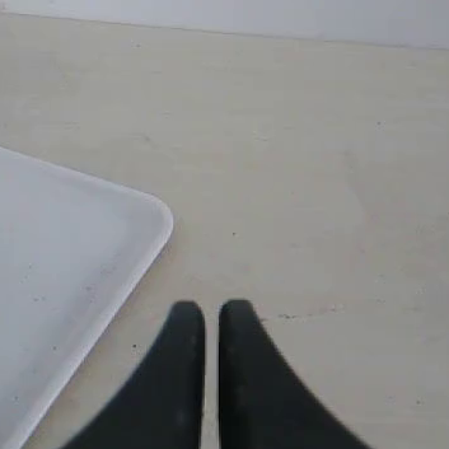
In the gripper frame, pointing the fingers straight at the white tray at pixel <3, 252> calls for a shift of 4.9 in left and 4.0 in down.
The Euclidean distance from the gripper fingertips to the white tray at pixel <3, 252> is 11.1 in.
